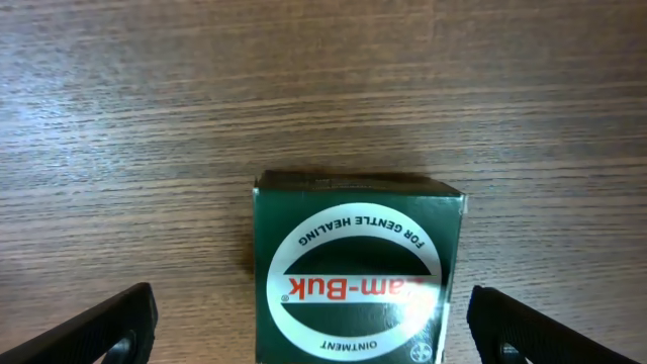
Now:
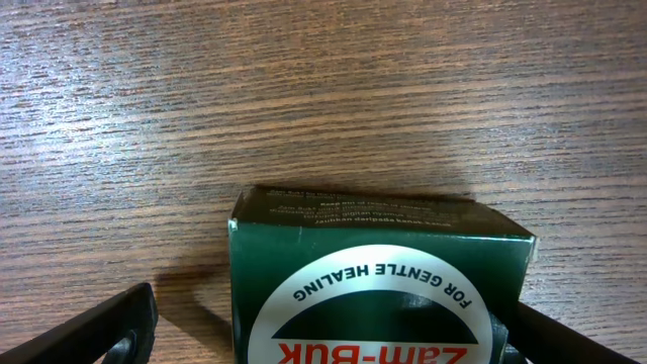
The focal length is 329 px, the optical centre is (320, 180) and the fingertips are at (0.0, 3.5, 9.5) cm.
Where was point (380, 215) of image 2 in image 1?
[357, 184]
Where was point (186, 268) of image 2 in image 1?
[197, 229]
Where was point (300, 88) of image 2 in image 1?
[289, 91]
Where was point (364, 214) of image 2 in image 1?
[346, 184]
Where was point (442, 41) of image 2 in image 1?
[392, 61]
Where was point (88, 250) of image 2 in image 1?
[119, 213]
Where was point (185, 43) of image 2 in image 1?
[206, 58]
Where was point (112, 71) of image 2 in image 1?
[150, 75]
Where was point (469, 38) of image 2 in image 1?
[411, 60]
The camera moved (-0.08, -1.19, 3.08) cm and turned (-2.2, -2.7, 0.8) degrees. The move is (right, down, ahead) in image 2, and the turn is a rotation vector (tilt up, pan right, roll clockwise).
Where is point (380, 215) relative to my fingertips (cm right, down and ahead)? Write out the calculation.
Same point in image 1: (357, 184)
Lens distortion: small
With the camera's turn undone = (357, 184) rotated by (2.2, 2.7, -0.8) degrees = (373, 171)
Parallax in y = 171 − 215 = -44 px
Pixels from centre = 171 − 180 = -9 px
Depth = (focal length × move down − pixels from centre × move ahead) ÷ parallax = (329 × (-1.19) − (-9) × 3.08) ÷ (-44) = (-391.51 − (-27.72)) ÷ (-44) = -363.79 ÷ (-44) = 8.3 cm
Right of the camera = (x − centre x) × depth ÷ focal length = (380 − 320) × 8.3 ÷ 329 = 1.5 cm
Down from the camera = (y − centre y) × depth ÷ focal length = (215 − 180) × 8.3 ÷ 329 = 0.9 cm
Offset = (right, down, depth) − fingertips = (1.5, 0.9, 8.3) − (0.0, 3.5, 9.5) = (1.5, -2.6, -1.2) cm
Between the fingers? no
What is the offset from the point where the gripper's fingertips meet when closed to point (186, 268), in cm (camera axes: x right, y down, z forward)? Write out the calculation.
Same point in image 1: (197, 229)
Lens distortion: small
With the camera's turn undone = (197, 229) rotated by (2.2, 2.7, -0.8) degrees = (216, 217)
Parallax in y = 217 − 268 = -51 px
Pixels from centre = 217 − 180 = 37 px
Depth = (focal length × move down − pixels from centre × move ahead) ÷ parallax = (329 × (-1.19) − 37 × 3.08) ÷ (-51) = (-391.51 − 113.96) ÷ (-51) = -505.47 ÷ (-51) = 9.9 cm
Right of the camera = (x − centre x) × depth ÷ focal length = (186 − 320) × 9.9 ÷ 329 = -4.0 cm
Down from the camera = (y − centre y) × depth ÷ focal length = (268 − 180) × 9.9 ÷ 329 = 2.6 cm
Offset = (right, down, depth) − fingertips = (-4.0, 2.6, 9.9) − (0.0, 3.5, 9.5) = (-4.0, -0.9, 0.4) cm
Between the fingers? maybe
